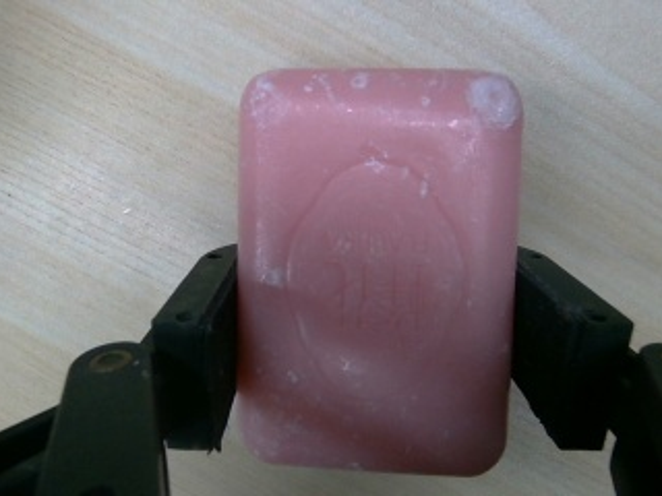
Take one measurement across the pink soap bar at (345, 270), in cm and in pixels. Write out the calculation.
Physical size ~ 4.6 cm
Edges: (238, 269), (513, 273)
Size in pixels = sqrt((513 - 238)**2 + (273 - 269)**2) = 275 px
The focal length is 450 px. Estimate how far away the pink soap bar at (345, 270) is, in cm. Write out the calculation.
Distance = focal length * physical size / size in pixels = 450 * 4.6 / 275 = 7.5 cm
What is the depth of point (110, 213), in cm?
11.8
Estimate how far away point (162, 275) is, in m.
0.12
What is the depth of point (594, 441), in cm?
7.3
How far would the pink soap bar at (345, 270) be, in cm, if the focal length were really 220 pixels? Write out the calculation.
Distance = focal length * physical size / size in pixels = 220 * 4.6 / 275 = 3.7 cm
